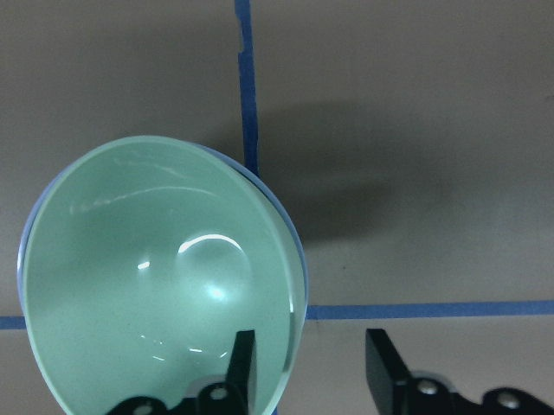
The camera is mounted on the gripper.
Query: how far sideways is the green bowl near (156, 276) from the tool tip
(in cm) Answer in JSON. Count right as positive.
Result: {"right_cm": -9.3}
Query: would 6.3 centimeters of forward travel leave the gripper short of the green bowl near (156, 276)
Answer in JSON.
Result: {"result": true}
